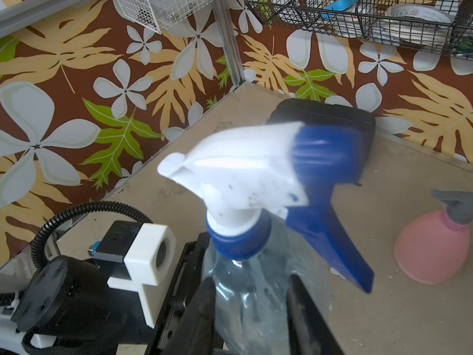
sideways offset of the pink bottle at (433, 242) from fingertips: right: 25.5 centimeters
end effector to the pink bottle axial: 18.5 centimeters
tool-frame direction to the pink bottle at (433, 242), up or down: down
